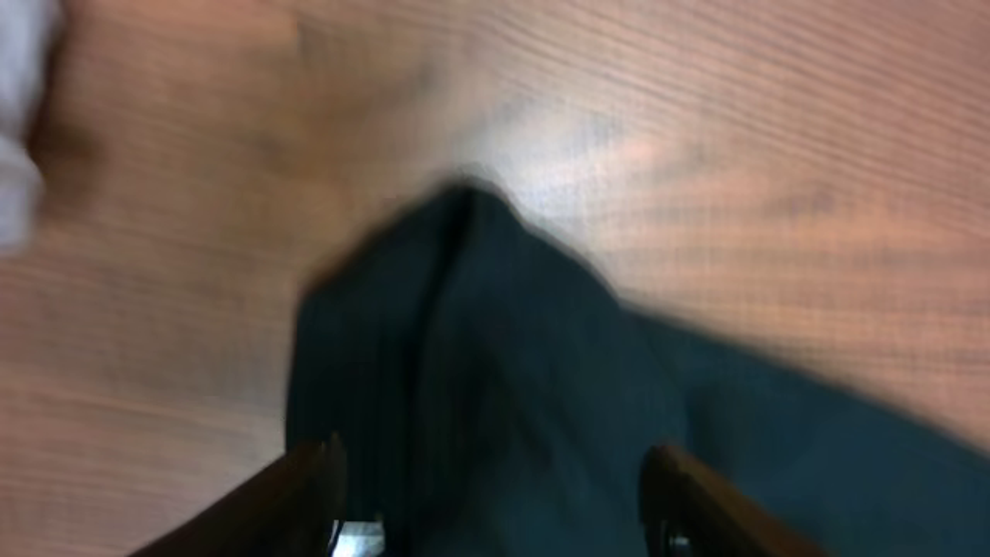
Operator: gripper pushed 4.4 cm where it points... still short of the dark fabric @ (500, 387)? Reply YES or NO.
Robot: YES
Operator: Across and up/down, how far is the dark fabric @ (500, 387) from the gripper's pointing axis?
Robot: right: 0.2 cm, then down: 3.4 cm
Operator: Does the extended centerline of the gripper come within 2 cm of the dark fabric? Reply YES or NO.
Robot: NO
